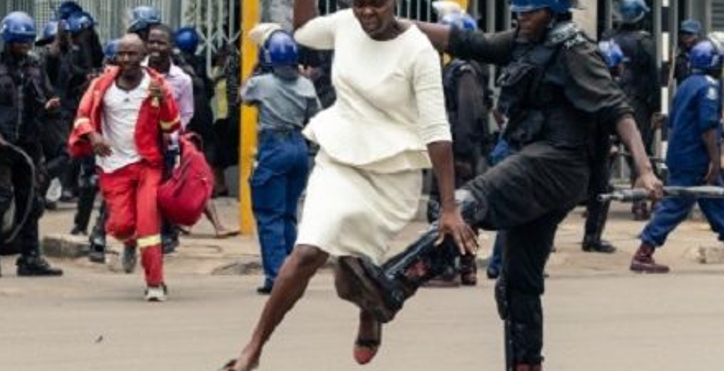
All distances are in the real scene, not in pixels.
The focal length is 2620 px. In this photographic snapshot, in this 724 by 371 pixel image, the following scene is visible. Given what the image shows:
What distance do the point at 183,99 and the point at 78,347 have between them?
5831mm

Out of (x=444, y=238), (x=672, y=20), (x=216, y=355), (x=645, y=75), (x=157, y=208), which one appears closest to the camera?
(x=444, y=238)

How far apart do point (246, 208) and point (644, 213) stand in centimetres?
456

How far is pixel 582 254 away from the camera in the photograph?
19.3 meters

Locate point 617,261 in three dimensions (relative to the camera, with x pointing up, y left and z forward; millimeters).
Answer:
(-548, -1847, 18993)

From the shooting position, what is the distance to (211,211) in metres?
19.7

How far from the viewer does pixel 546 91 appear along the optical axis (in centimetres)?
1017

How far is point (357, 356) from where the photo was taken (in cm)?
996

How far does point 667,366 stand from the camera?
12324 millimetres

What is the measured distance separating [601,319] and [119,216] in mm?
2974

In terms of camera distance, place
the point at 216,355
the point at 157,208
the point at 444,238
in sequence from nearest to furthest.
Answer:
the point at 444,238 < the point at 216,355 < the point at 157,208

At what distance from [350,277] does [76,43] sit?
35.6 ft

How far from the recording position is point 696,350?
42.8 feet

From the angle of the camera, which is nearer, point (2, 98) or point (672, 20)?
point (2, 98)

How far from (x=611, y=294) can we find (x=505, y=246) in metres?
6.38

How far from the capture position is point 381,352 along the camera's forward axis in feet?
42.0

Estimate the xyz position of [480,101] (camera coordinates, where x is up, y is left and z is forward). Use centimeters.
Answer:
(55, -78, 1729)

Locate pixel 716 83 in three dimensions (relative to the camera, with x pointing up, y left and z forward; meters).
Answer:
(0.71, -2.45, 18.16)

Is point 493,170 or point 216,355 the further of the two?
point 216,355

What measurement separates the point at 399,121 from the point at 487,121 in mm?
7730

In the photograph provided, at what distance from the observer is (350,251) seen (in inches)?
391

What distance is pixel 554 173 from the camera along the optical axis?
33.1 feet

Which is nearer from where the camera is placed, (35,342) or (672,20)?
(35,342)
